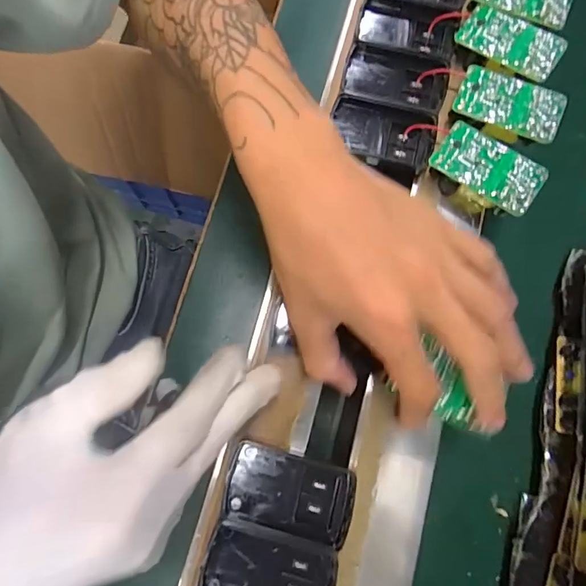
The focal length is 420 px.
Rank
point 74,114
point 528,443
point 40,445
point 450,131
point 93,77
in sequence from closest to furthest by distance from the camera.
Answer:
point 40,445, point 450,131, point 528,443, point 93,77, point 74,114

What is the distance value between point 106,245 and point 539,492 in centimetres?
39.8

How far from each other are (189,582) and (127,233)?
0.32 m

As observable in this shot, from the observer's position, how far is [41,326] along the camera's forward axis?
0.997ft

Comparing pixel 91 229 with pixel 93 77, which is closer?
pixel 91 229

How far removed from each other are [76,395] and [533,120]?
0.30m

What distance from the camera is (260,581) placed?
0.24 m

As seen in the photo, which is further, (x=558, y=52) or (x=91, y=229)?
(x=91, y=229)

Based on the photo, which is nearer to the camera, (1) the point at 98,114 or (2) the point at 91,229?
(2) the point at 91,229

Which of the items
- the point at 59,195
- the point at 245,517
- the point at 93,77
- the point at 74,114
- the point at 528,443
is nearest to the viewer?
the point at 245,517

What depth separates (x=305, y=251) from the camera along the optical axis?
0.20m

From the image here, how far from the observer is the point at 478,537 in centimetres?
29.8

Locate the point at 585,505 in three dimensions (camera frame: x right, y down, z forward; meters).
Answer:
(0.170, 0.123, 0.259)

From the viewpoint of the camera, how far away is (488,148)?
26.6 cm

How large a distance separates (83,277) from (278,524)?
273 millimetres

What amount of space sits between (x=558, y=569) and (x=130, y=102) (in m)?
0.54

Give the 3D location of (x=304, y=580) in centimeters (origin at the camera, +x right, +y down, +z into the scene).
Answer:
(0.6, 15.7, 23.9)

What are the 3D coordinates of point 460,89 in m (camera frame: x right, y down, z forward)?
(0.109, -0.133, 0.276)

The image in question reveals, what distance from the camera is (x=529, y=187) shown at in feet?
0.85

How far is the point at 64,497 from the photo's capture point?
0.546 ft

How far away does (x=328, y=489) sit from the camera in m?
0.25

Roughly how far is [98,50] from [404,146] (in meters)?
0.31

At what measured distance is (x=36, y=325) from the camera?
301mm
